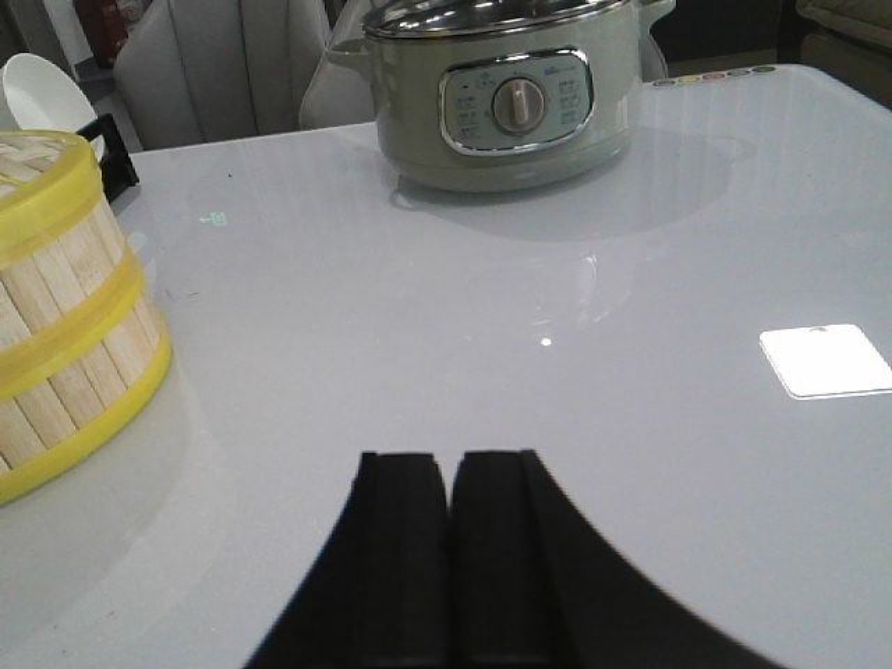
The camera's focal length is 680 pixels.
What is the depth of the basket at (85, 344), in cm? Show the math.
Actual size ~ 17.9 cm
Opposite edges: (85, 141), (85, 456)
Apparent size = 456 - 141 = 315 px
Distance from the camera = focal length * actual size / apparent size = 680 * 17.9 / 315 = 38.6 cm
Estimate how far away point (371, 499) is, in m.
0.100
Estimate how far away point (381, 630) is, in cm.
7.6
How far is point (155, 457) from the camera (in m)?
0.369
